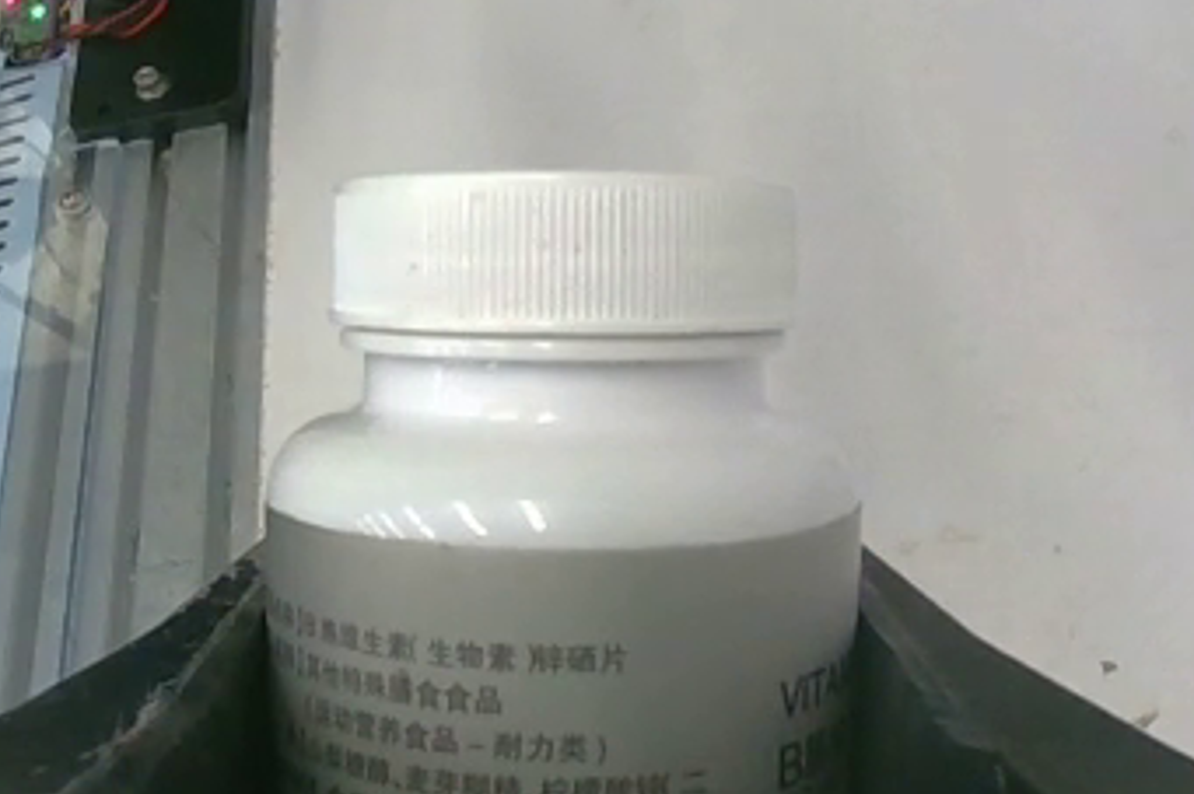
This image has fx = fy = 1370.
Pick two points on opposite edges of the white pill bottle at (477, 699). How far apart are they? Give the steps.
Real size: about 4.5 cm
Endpoints: (274, 699), (845, 699)
Size in the image = 845 - 274 = 571 px
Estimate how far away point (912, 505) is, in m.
0.386
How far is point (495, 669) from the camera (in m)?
0.094
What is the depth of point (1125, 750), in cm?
8.7
